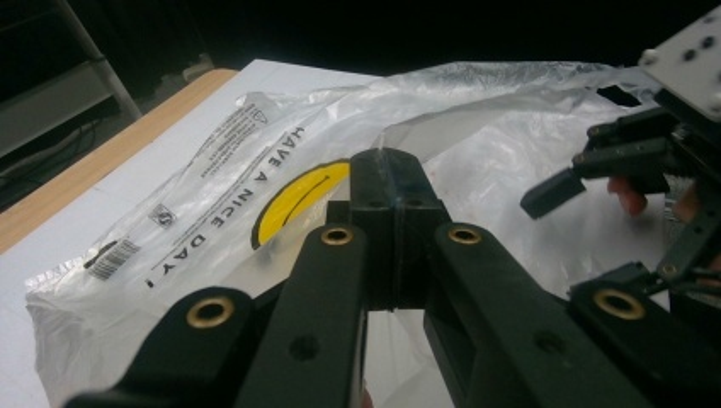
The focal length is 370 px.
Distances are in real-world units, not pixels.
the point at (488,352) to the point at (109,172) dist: 0.473 meters
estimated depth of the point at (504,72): 0.389 meters
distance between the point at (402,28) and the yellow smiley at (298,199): 0.441 meters
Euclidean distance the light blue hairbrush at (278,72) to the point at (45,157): No light blue hairbrush in this image
